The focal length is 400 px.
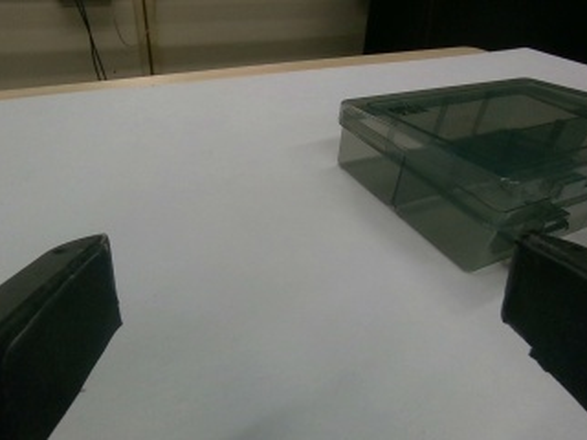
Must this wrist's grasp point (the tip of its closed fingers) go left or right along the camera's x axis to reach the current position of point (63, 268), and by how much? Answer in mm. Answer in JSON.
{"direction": "left", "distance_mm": 45}

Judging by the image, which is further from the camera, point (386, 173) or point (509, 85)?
point (509, 85)

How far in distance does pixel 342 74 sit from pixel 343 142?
0.242m

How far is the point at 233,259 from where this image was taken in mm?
206

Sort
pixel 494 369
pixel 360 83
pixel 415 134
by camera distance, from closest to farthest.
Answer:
pixel 494 369 < pixel 415 134 < pixel 360 83

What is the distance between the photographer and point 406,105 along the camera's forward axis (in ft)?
0.987

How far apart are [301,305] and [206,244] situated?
0.063m

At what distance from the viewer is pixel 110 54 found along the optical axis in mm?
1351

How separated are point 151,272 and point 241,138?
0.157 m

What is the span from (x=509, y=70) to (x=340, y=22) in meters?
1.400

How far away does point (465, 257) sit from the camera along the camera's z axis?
21.3 cm

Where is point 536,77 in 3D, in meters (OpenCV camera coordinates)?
(0.318, -0.186, 0.538)

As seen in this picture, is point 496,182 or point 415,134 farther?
point 415,134

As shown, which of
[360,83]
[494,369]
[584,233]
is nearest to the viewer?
[494,369]

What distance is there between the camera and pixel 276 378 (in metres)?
0.155

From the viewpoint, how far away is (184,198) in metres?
0.245

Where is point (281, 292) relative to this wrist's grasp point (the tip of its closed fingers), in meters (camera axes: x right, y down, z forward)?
(-0.009, 0.027, 0.077)

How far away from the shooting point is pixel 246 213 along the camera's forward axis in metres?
0.238

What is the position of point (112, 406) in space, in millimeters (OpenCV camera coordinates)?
(-65, 67, 138)

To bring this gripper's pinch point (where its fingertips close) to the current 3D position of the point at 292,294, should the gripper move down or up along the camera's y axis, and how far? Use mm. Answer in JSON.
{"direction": "down", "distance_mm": 28}

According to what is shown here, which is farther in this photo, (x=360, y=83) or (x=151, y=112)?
(x=360, y=83)

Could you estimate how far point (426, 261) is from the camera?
220 millimetres

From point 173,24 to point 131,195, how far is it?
1.420 metres

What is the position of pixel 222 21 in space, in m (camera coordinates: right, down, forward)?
(-0.275, -0.770, 1.521)

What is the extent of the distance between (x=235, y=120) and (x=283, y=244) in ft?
0.549

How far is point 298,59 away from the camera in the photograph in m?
1.780

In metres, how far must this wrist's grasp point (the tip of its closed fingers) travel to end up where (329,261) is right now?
0.100
